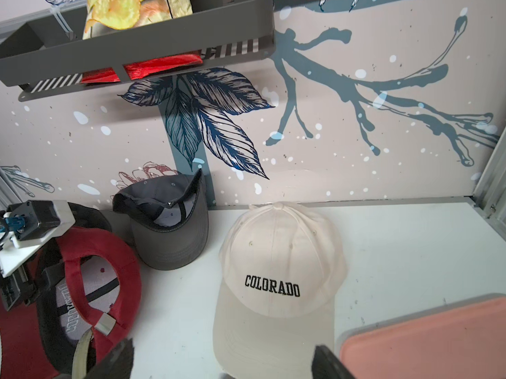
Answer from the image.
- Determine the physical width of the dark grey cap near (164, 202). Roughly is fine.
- Looks like 16 centimetres.
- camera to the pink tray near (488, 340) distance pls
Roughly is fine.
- That's 28 centimetres.
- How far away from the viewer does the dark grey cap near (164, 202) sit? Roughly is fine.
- Its depth is about 54 centimetres.
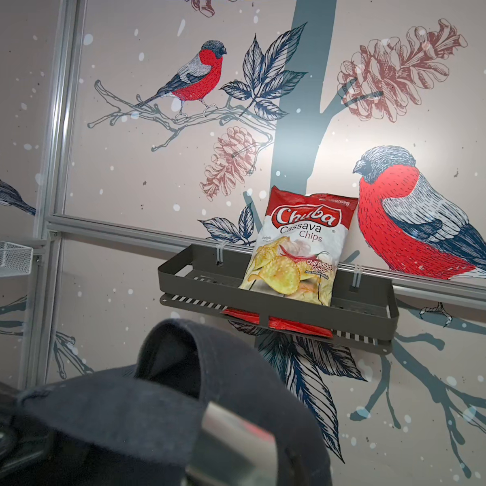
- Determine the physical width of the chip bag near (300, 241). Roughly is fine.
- Looks like 16 centimetres.
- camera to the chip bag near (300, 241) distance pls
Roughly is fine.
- That's 48 centimetres.
